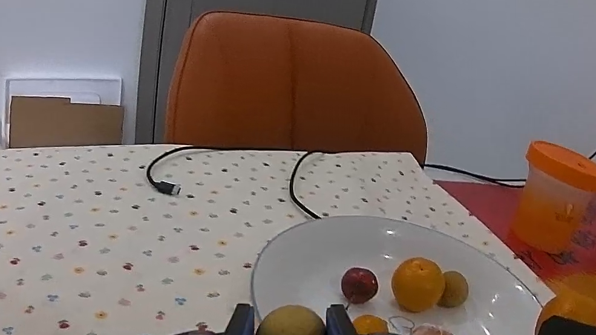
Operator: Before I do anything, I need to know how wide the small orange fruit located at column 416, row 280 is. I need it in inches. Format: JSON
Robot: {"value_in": 1.5}
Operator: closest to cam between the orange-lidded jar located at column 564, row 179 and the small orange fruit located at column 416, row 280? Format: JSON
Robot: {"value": "small orange fruit"}
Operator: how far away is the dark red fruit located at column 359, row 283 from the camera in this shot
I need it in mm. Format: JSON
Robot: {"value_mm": 307}
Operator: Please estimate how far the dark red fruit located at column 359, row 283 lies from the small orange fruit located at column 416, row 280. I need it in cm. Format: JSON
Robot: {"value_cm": 4.1}
